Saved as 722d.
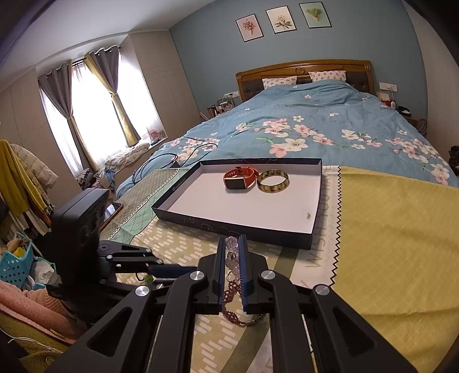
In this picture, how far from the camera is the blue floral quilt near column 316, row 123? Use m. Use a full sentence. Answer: The camera sees the blue floral quilt near column 316, row 123 at a depth of 0.777 meters.
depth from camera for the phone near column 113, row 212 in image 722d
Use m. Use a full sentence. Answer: Relative to the camera, the phone near column 113, row 212 in image 722d sits at a depth of 0.428 meters.
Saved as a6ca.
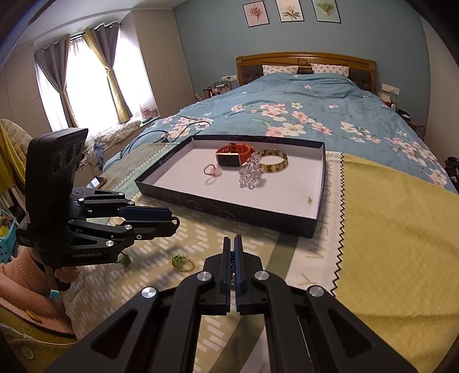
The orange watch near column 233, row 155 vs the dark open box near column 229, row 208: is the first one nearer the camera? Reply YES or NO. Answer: NO.
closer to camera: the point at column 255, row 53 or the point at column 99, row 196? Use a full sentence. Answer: When the point at column 255, row 53 and the point at column 99, row 196 are compared by distance to the camera, the closer is the point at column 99, row 196.
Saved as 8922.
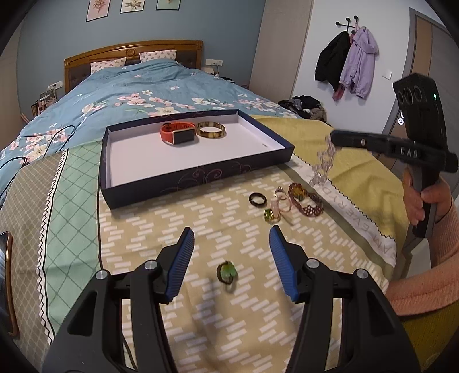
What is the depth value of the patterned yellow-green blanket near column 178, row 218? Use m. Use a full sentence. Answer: The camera is separated from the patterned yellow-green blanket near column 178, row 218 by 0.183 meters.
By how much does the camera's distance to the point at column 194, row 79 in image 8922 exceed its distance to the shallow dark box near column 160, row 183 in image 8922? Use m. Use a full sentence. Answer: The point at column 194, row 79 in image 8922 is more remote from the camera than the shallow dark box near column 160, row 183 in image 8922 by 1.128 meters.
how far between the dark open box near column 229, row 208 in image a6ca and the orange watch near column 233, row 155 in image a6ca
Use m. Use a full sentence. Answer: As the crow flies, the dark open box near column 229, row 208 in image a6ca to the orange watch near column 233, row 155 in image a6ca is 0.124 meters.
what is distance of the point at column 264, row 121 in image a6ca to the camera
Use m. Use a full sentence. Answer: The scene depth at the point at column 264, row 121 in image a6ca is 0.595 meters.
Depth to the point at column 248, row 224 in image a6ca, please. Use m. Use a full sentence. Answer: From the lens, the point at column 248, row 224 in image a6ca is about 0.211 meters away.
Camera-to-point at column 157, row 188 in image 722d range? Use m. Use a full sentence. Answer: The point at column 157, row 188 in image 722d lies at roughly 0.479 meters from the camera.
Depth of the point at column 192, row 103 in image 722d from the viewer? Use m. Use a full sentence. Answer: The z-distance from the camera to the point at column 192, row 103 in image 722d is 2.694 meters.
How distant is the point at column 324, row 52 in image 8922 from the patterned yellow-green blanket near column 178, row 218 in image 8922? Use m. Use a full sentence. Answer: As the crow flies, the patterned yellow-green blanket near column 178, row 218 in image 8922 to the point at column 324, row 52 in image 8922 is 1.955 meters.
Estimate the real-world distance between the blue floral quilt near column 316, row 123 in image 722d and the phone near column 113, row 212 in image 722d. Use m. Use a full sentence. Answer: Taking depth into account, the blue floral quilt near column 316, row 123 in image 722d and the phone near column 113, row 212 in image 722d are 0.956 meters apart.
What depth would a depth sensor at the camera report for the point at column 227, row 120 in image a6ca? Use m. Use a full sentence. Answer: Looking through the camera, the point at column 227, row 120 in image a6ca is about 0.664 meters away.
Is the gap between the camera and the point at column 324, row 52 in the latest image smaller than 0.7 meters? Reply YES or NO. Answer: NO.
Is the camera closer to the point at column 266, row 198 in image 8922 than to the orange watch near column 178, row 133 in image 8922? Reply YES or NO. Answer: YES.
